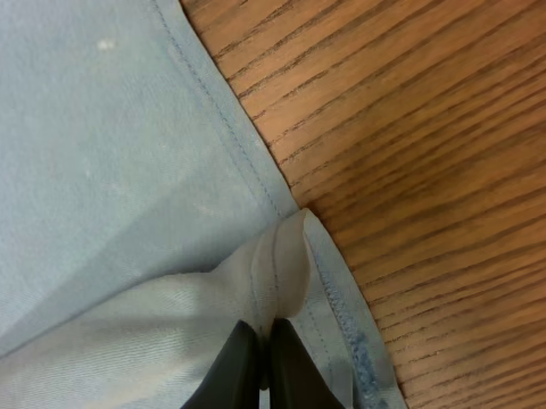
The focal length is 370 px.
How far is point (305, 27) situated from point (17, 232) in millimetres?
161

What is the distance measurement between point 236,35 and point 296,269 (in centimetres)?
9.7

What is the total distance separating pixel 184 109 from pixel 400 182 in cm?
9.3

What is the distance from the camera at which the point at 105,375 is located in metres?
0.175

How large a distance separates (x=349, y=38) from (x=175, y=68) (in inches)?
2.78

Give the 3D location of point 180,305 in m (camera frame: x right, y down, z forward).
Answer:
(-0.042, 0.045, 0.164)

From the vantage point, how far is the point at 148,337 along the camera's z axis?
6.64 inches

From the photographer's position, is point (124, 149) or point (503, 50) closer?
point (503, 50)

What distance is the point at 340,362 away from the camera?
16.3cm

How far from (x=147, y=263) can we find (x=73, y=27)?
0.107m

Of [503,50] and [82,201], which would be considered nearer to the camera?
[503,50]

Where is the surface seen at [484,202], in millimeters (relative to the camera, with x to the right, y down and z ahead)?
(82, -1, 146)

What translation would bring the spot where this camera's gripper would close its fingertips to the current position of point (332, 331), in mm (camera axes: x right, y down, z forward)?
(29, 20, 66)

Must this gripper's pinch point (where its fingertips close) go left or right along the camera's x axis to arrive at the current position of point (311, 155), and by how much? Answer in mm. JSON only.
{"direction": "right", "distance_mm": 18}

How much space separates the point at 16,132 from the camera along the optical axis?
164 millimetres

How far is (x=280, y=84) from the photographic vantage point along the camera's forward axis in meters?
0.147

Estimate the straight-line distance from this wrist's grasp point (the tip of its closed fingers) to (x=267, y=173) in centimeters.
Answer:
7.6

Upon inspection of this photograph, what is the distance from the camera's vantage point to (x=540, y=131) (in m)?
0.139

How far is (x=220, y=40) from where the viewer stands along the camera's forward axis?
147 millimetres

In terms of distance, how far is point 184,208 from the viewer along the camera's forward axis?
0.527ft

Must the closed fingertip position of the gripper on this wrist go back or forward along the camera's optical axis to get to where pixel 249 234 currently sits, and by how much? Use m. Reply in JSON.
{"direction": "forward", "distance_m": 0.064}

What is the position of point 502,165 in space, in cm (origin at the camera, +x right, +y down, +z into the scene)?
(8.8, -1.5, 14.3)

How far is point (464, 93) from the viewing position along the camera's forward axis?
14.0cm

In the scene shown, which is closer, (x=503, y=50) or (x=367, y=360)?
(x=503, y=50)

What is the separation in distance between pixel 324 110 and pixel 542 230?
0.317ft
